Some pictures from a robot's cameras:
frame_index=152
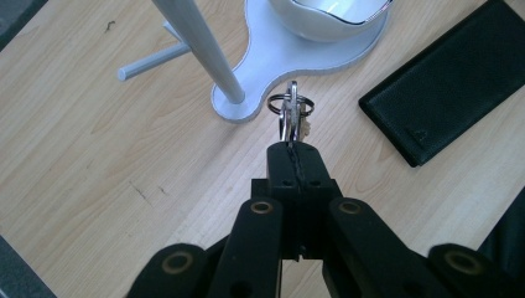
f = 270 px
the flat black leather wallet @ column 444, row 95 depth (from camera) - 0.280m.
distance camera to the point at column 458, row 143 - 0.287m.
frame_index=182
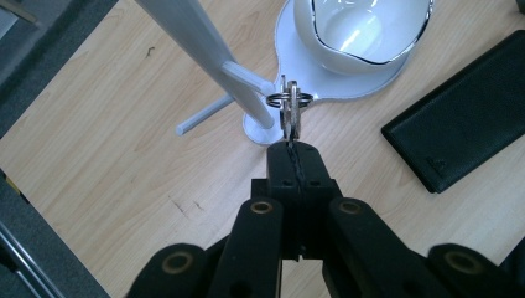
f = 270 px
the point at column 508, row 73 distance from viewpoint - 0.293m.
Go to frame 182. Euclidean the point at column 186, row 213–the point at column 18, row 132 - 0.292m.
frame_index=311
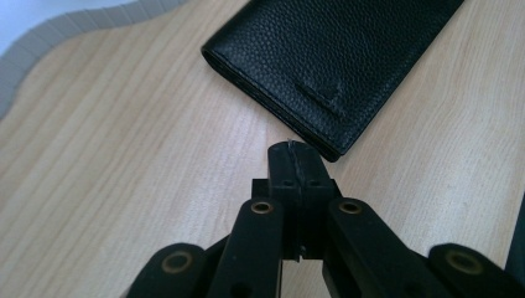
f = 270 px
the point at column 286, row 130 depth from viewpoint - 0.147m.
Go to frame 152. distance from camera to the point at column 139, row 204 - 0.311m.
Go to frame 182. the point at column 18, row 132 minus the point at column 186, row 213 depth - 0.052m.
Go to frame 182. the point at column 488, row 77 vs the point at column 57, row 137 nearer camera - The point at column 488, row 77.
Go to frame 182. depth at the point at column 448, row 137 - 0.295m.
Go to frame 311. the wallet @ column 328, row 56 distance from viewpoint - 0.140m.
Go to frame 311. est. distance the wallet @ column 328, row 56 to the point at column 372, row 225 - 0.100m.
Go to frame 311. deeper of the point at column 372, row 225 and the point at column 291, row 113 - The point at column 291, row 113.
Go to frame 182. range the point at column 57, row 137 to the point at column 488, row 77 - 0.561m.
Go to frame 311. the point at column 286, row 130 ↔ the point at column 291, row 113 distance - 0.017m.
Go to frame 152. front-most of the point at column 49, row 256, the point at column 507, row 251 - The point at column 507, row 251.
